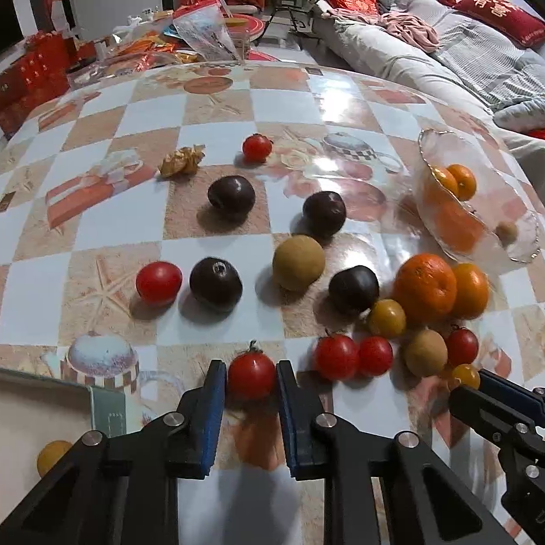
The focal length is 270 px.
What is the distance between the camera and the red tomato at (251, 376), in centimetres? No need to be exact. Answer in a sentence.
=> Seen from the camera, the red tomato at (251, 376) lies at a depth of 11 centimetres.
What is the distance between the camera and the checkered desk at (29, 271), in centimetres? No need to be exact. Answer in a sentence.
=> Seen from the camera, the checkered desk at (29, 271) lies at a depth of 14 centimetres.
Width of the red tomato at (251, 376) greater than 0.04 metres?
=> No.
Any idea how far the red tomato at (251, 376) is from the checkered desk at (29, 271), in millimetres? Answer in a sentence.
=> The Euclidean distance from the red tomato at (251, 376) to the checkered desk at (29, 271) measures 168 millimetres.
